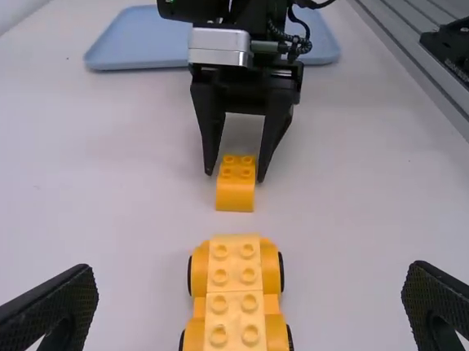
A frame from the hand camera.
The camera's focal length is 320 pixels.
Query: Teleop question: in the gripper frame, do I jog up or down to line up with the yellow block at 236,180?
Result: Down
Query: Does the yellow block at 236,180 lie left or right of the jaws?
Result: Left
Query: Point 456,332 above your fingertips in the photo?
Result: No
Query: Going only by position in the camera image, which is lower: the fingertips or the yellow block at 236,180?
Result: The fingertips
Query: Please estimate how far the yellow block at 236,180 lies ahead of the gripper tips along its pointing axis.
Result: 160 millimetres
